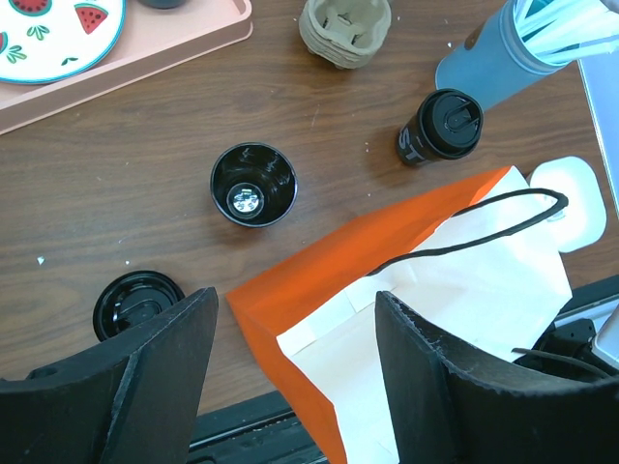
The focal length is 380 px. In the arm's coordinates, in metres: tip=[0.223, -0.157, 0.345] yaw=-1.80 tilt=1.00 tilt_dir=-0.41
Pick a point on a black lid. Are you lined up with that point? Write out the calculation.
Black lid: at (138, 295)
Where the gripper would land if it went straight down: (236, 288)
Error right in the image ≈ -0.105 m
Error up in the image ≈ -0.007 m
Image right, in the arm's axes = (cos(yaw), sin(yaw)) = (cos(-1.80), sin(-1.80)) = (-0.227, -0.974)
Image up, in the arm's axes = (-sin(yaw), cos(yaw)) = (0.974, -0.227)
Move = error right · image right + error up · image up = -0.105 · (-0.227, -0.974) + (-0.007) · (0.974, -0.227) = (0.017, 0.104) m
Goal = tip + move = (0.223, -0.157) + (0.017, 0.104) = (0.240, -0.053) m
Length of the move = √(0.017² + 0.104²) = 0.105 m
Lined up (within 0.02 m)? 0.105 ≥ 0.02, so no
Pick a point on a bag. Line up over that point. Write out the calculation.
Bag: at (501, 275)
Where the gripper would land if it went straight down: (236, 288)
Error right in the image ≈ 0.186 m
Error up in the image ≈ 0.012 m
Image right, in the arm's axes = (cos(yaw), sin(yaw)) = (cos(-1.80), sin(-1.80)) = (-0.227, -0.974)
Image up, in the arm's axes = (-sin(yaw), cos(yaw)) = (0.974, -0.227)
Move = error right · image right + error up · image up = 0.186 · (-0.227, -0.974) + 0.012 · (0.974, -0.227) = (-0.031, -0.184) m
Goal = tip + move = (0.223, -0.157) + (-0.031, -0.184) = (0.192, -0.341) m
Length of the move = √((-0.031)² + (-0.184)²) = 0.187 m
Already lined up (within 0.02 m)? 0.187 ≥ 0.02, so no
